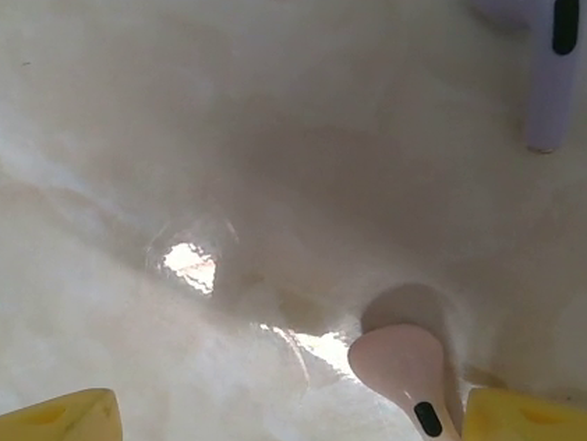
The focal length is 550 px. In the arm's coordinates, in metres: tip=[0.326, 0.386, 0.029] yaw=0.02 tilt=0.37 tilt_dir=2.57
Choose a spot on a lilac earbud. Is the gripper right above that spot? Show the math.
Lilac earbud: at (540, 0)
Where the gripper would land: (318, 364)
Offset right in the picture ≈ 0.032 m
Offset up in the picture ≈ 0.065 m
Picture right, in the arm's axes = (cos(yaw), sin(yaw)) = (cos(0.02), sin(0.02)) = (1.000, 0.020)
Picture up, in the arm's axes = (-sin(yaw), cos(yaw)) = (-0.020, 1.000)
Move = offset right * picture right + offset up * picture up = 0.032 * (1.000, 0.020) + 0.065 * (-0.020, 1.000) = (0.031, 0.066) m
Target = tip + move = (0.326, 0.386) + (0.031, 0.066) = (0.357, 0.452) m
Length of the move = sqrt(0.031^2 + 0.066^2) = 0.073 m
Lined up (within 0.02 m)? 0.073 >= 0.02, so no
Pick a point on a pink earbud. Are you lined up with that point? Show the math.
Pink earbud: at (407, 388)
Where the gripper would land: (318, 364)
Offset right in the picture ≈ 0.018 m
Offset up in the picture ≈ 0.003 m
Picture right, in the arm's axes = (cos(yaw), sin(yaw)) = (cos(0.02), sin(0.02)) = (1.000, 0.020)
Picture up, in the arm's axes = (-sin(yaw), cos(yaw)) = (-0.020, 1.000)
Move = offset right * picture right + offset up * picture up = 0.018 * (1.000, 0.020) + 0.003 * (-0.020, 1.000) = (0.018, 0.003) m
Target = tip + move = (0.326, 0.386) + (0.018, 0.003) = (0.344, 0.389) m
Length of the move = sqrt(0.018^2 + 0.003^2) = 0.018 m
Lined up (within 0.02 m)? 0.018 < 0.02, so yes
